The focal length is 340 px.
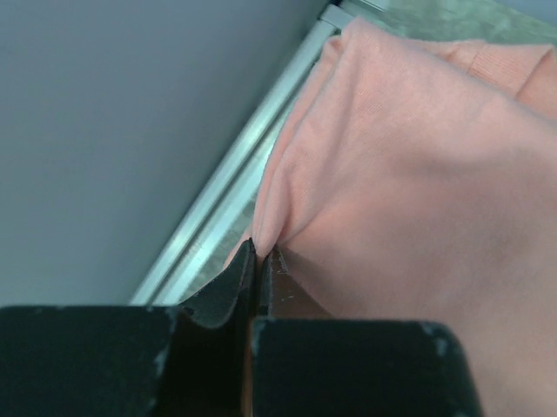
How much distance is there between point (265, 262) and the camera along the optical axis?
0.118 meters

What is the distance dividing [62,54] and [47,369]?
4.66 inches

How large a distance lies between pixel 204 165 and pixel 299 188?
89 mm

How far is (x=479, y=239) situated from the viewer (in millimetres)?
129

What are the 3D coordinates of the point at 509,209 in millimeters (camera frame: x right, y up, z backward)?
(86, 0, -125)

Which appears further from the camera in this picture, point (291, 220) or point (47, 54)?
point (291, 220)

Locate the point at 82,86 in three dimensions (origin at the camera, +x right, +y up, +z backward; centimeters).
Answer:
(-7.2, 4.6, -12.5)

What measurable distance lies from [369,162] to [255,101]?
0.087 meters

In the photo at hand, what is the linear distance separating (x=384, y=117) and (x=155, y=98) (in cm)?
10.0

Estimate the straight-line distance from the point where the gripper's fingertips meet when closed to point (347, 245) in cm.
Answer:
3.6

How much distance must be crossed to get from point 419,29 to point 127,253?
7.90 inches

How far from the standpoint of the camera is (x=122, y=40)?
0.125m

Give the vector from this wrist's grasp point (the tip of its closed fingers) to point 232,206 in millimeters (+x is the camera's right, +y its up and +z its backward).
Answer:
(-19, 20, -41)

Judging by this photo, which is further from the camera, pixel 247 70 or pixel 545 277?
pixel 247 70

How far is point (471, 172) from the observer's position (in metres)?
0.130

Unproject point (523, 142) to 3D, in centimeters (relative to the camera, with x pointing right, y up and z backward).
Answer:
(8.9, 2.5, -12.2)

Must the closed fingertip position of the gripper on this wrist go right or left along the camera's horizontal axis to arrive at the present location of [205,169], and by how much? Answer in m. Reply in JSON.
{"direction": "left", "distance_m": 0.038}

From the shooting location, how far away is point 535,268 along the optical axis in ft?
0.398

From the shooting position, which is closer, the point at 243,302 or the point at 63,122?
the point at 243,302

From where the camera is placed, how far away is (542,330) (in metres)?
0.119

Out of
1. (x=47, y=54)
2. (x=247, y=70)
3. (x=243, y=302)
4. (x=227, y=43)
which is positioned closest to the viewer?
(x=243, y=302)

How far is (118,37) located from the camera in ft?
0.404

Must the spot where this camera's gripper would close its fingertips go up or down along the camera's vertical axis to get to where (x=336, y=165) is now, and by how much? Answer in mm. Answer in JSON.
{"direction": "up", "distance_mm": 36}

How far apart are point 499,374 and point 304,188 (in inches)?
3.95

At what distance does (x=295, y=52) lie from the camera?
189mm

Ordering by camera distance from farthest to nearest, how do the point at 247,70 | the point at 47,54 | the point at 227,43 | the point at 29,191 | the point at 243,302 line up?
1. the point at 247,70
2. the point at 227,43
3. the point at 29,191
4. the point at 47,54
5. the point at 243,302

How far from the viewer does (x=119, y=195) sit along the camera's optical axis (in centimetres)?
17.5
